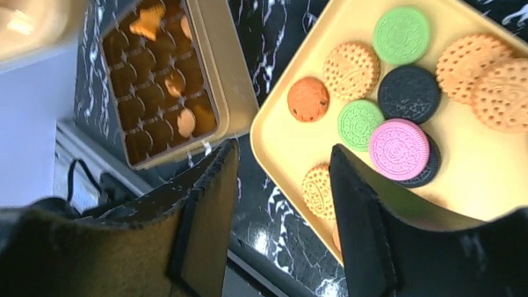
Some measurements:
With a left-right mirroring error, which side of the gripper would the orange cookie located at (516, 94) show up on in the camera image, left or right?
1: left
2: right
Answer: 1: left
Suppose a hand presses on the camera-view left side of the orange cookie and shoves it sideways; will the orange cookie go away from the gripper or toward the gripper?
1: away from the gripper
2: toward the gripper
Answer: 1: away from the gripper
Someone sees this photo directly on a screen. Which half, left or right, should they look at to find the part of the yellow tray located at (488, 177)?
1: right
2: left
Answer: 1: right
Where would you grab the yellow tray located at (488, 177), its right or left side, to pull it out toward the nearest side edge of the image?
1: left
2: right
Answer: 2: right
